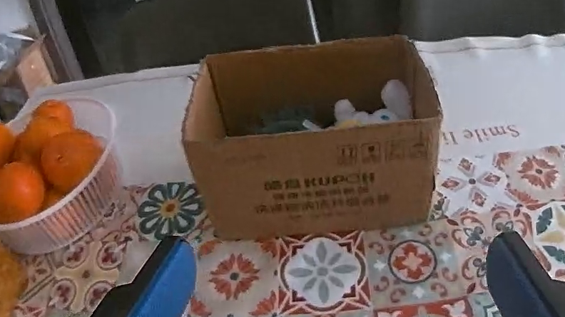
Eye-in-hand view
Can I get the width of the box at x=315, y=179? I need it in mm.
Something like 227 mm.
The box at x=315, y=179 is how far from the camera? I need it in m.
0.406 m from the camera.
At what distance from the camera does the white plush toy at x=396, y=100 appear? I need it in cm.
The camera is 48.9 cm from the white plush toy at x=396, y=100.
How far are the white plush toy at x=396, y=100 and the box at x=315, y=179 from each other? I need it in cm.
Somewhere around 14.2 cm.
